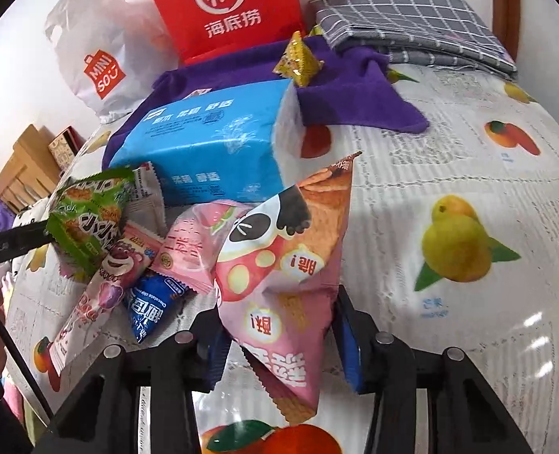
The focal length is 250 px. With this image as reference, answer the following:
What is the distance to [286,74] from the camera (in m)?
0.272

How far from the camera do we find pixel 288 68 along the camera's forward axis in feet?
0.847

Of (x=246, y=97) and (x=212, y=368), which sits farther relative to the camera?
(x=246, y=97)

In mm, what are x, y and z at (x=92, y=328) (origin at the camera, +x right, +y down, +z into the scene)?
(-136, 73, 130)

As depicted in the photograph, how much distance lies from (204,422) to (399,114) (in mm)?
271

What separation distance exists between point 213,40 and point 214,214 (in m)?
0.360

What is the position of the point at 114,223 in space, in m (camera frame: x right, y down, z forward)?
(-0.114, -0.003, 0.143)

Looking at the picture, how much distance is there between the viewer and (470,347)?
91mm

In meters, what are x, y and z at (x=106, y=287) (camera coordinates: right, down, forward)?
(-0.113, 0.039, 0.128)

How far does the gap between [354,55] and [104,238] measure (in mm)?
320

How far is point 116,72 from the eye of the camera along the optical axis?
32.0cm

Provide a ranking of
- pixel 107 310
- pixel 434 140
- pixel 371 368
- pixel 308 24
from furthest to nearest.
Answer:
pixel 308 24 → pixel 434 140 → pixel 107 310 → pixel 371 368

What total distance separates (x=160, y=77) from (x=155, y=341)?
0.438 metres

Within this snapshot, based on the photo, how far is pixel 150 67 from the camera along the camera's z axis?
1.124 feet

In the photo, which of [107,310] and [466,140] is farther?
[466,140]

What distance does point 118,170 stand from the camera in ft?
0.501

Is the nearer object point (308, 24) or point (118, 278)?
point (118, 278)

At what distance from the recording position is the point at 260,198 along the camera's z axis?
176 mm

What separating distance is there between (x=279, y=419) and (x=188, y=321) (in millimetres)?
80

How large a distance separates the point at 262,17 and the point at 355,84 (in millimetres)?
249

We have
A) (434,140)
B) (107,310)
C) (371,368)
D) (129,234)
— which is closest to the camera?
(371,368)

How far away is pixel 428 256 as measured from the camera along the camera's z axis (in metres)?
0.127

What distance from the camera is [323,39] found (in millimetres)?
293
